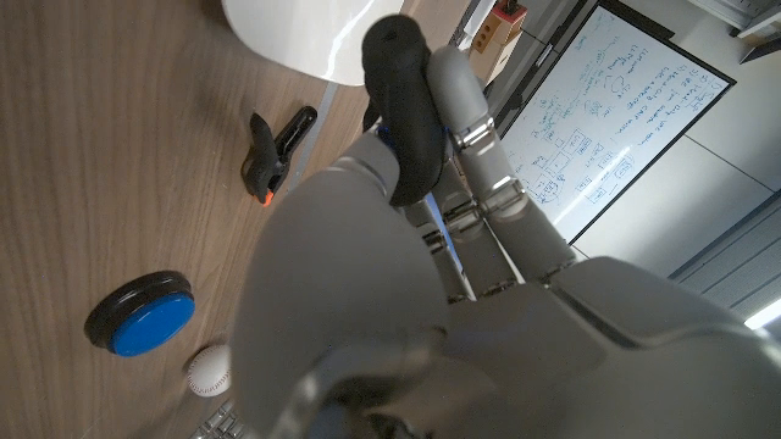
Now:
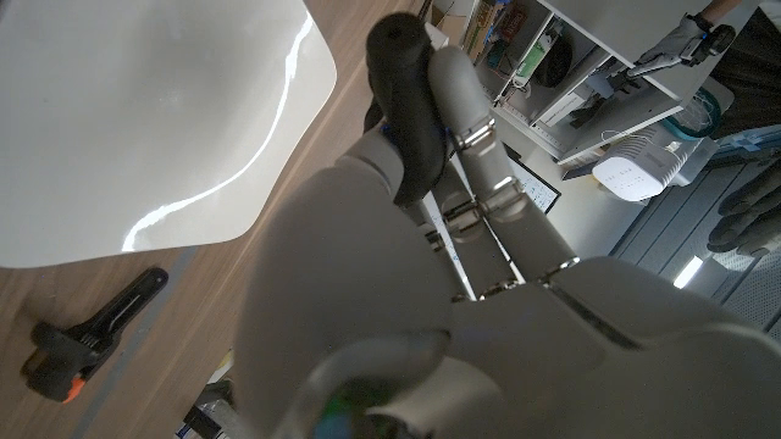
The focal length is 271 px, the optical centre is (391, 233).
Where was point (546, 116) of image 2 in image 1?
out of view
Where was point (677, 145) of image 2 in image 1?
out of view
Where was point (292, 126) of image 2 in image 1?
out of view
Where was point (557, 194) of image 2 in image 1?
[728, 83]
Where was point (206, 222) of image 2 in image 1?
[343, 58]
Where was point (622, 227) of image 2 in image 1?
out of view
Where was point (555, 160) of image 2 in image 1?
[736, 32]
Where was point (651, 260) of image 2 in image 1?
out of view
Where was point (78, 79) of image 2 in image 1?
out of view
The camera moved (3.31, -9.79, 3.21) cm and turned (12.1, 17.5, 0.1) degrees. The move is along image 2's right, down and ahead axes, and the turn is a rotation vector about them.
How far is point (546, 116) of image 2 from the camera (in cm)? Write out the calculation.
In image 1: out of view, so can't triangulate
Depth ≈ 184.3 cm
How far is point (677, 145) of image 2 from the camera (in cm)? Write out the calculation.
In image 1: out of view, so can't triangulate
Depth ≈ 134.8 cm
